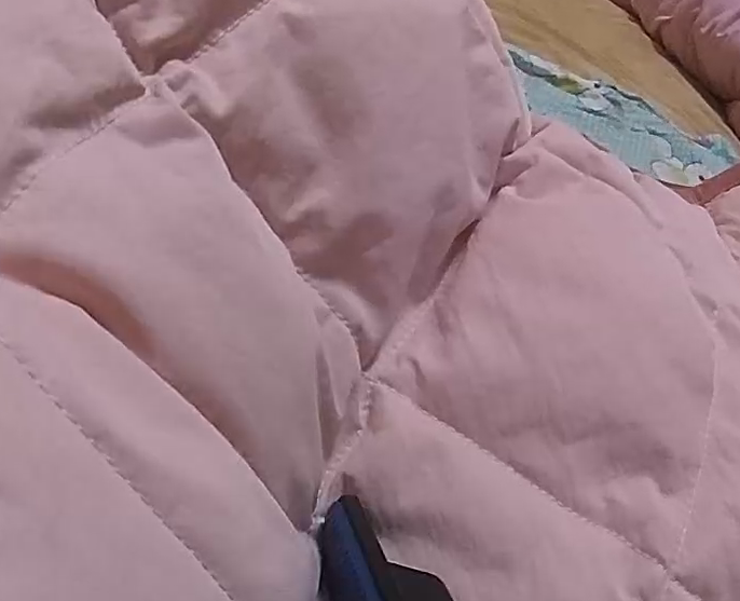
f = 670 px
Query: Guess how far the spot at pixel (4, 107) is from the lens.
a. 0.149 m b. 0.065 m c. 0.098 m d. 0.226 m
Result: c. 0.098 m
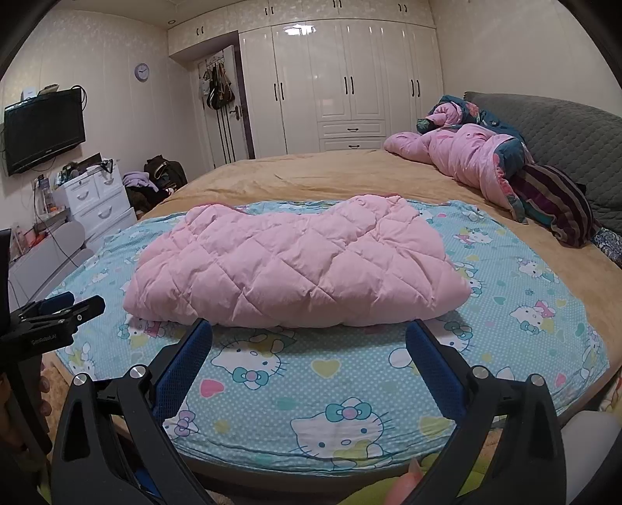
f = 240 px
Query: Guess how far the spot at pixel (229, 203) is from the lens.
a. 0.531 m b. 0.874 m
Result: b. 0.874 m
